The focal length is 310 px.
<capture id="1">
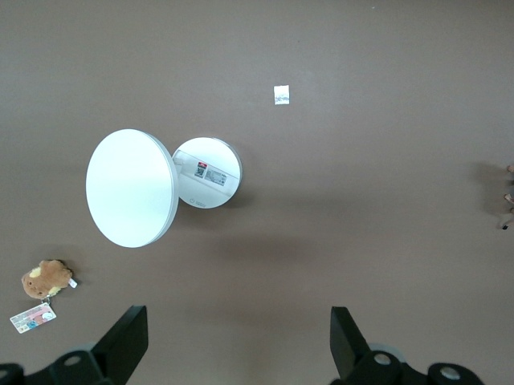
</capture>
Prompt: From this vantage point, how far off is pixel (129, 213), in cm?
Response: It's about 30.1 centimetres away.

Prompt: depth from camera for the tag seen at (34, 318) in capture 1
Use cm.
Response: 60.4 centimetres.

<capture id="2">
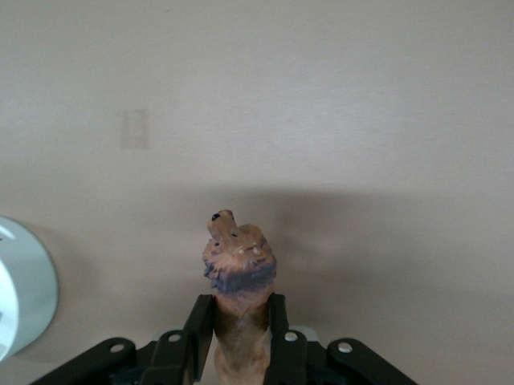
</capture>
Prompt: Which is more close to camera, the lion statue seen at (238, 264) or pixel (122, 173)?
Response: The lion statue seen at (238, 264), by the look of it.

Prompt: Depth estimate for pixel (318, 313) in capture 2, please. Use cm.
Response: Approximately 23.2 centimetres.

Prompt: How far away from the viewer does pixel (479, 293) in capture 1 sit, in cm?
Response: Estimated at 56.9 centimetres.

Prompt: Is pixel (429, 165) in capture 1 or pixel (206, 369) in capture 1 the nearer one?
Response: Pixel (429, 165) in capture 1, I think.

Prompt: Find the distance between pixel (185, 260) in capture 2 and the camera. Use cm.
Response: I'd say 23.8 centimetres.

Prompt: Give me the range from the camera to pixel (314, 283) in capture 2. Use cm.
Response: Roughly 23.0 centimetres.

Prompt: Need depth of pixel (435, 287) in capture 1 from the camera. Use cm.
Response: It's about 56.9 centimetres away.

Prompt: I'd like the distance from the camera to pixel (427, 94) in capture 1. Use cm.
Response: Approximately 50.7 centimetres.

